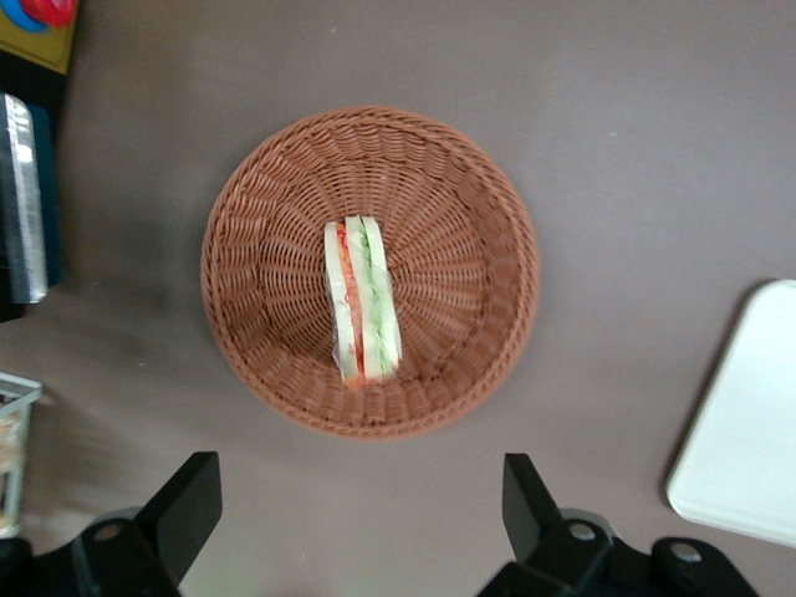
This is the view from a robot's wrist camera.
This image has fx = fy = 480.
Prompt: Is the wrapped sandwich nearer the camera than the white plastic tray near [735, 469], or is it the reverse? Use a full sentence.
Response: Between the white plastic tray near [735, 469] and the wrapped sandwich, the nearer to the camera turns out to be the wrapped sandwich.

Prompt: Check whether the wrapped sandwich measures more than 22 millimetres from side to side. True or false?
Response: True

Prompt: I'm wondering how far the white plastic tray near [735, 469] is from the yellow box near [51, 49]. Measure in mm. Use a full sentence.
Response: The Euclidean distance from the yellow box near [51, 49] to the white plastic tray near [735, 469] measures 752 millimetres.

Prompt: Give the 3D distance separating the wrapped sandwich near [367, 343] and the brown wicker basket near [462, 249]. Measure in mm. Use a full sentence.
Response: The real-world distance between the wrapped sandwich near [367, 343] and the brown wicker basket near [462, 249] is approximately 138 millimetres.

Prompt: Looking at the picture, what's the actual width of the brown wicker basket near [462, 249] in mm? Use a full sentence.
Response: The physical width of the brown wicker basket near [462, 249] comes out to 292 millimetres.

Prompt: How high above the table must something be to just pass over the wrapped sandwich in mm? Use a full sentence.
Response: The top of the wrapped sandwich is 114 millimetres above the table.

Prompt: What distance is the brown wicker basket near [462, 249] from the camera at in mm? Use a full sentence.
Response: The depth at the brown wicker basket near [462, 249] is 452 millimetres.

